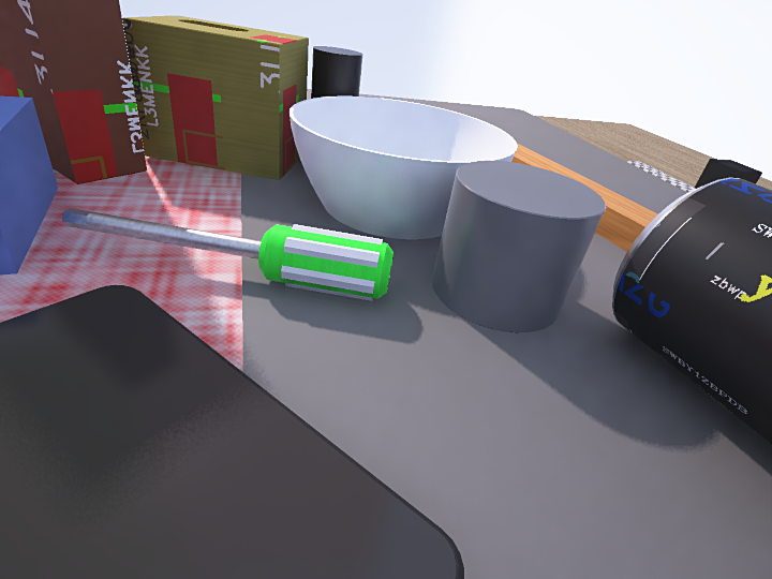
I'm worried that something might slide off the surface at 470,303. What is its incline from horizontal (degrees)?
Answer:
About 90°
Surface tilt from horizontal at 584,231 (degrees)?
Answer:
About 89°
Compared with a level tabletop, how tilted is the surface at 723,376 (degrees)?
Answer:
About 68°
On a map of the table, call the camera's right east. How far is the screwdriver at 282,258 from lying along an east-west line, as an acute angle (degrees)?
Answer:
About 6°
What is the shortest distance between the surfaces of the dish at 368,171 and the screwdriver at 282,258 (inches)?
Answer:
About 1.2 inches
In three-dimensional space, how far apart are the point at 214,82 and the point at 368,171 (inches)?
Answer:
About 4.6 inches
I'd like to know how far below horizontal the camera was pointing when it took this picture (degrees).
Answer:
About 33°
